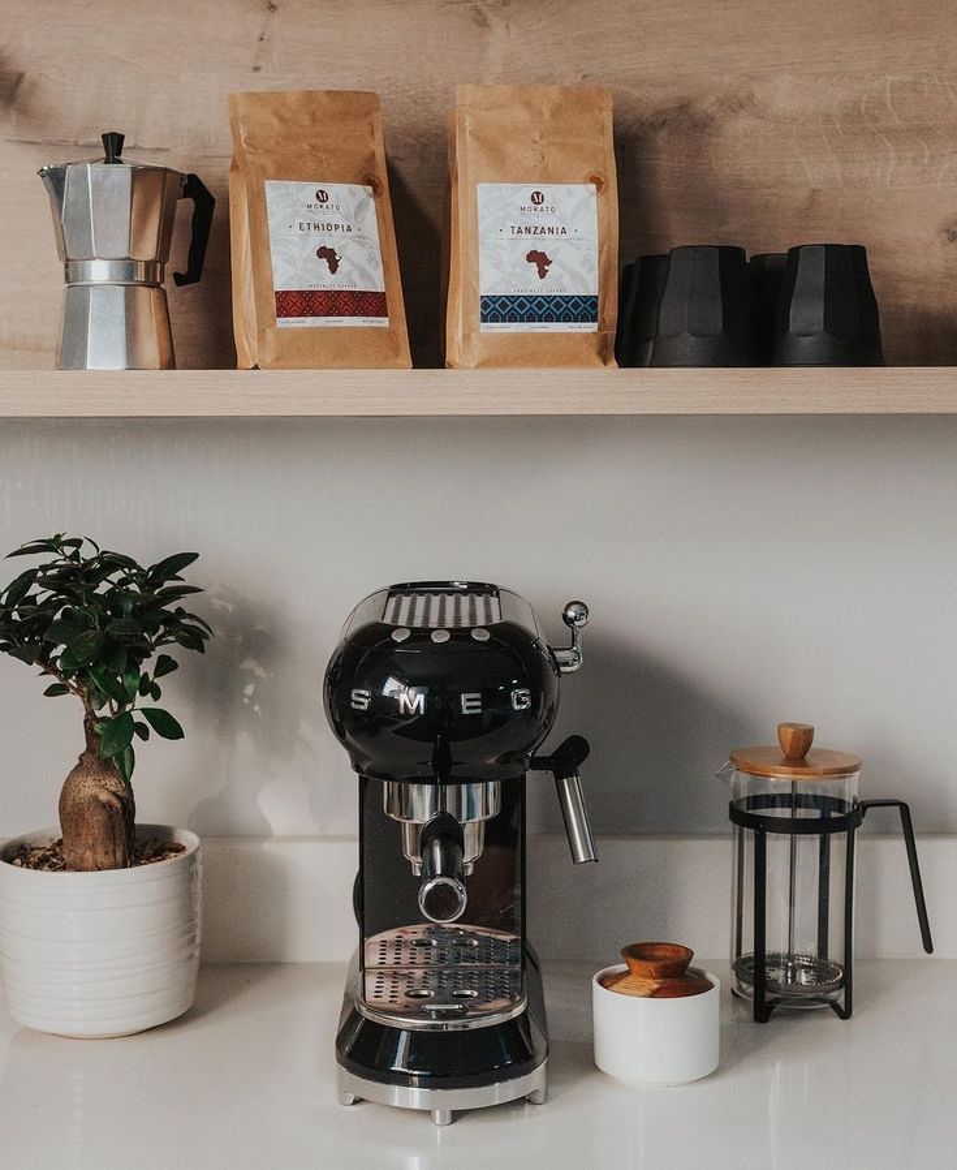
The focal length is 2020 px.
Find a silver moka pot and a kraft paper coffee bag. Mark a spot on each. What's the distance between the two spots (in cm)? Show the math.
Silver moka pot: at (120, 258), depth: about 139.5 cm
Kraft paper coffee bag: at (531, 228), depth: about 138.6 cm
Offset across the image: about 28.5 cm
Depth offset = 139.5 - 138.6 = 0.9 cm
Straight-line distance = sqrt(offset across the image^2 + depth offset^2) = sqrt(28.5^2 + 0.9^2) = 28.5 cm
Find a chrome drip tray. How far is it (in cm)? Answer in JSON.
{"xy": [443, 976], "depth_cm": 137.0}
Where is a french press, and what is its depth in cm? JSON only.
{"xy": [800, 872], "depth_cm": 151.0}
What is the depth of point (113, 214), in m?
1.39
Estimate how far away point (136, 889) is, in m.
1.42
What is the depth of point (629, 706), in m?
1.59
